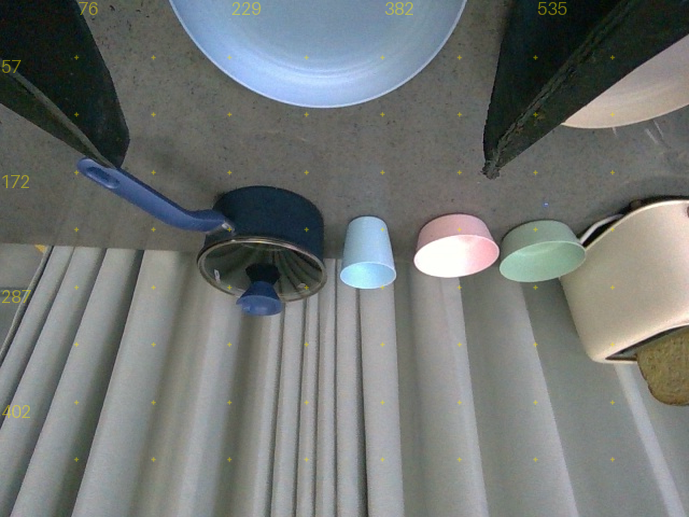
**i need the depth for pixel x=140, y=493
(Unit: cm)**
53.9

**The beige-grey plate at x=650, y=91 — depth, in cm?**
39.4

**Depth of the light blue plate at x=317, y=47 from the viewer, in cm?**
37.0

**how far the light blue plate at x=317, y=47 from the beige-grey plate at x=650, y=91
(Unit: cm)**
31.0

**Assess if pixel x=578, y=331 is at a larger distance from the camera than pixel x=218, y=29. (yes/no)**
Yes.

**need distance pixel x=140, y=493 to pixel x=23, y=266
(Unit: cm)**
40.5

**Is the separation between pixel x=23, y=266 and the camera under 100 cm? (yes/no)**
Yes.

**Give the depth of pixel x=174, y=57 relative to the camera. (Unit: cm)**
39.1

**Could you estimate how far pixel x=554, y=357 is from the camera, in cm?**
67.6

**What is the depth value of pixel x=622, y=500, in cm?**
56.5

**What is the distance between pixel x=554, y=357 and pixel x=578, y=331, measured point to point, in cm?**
6.1

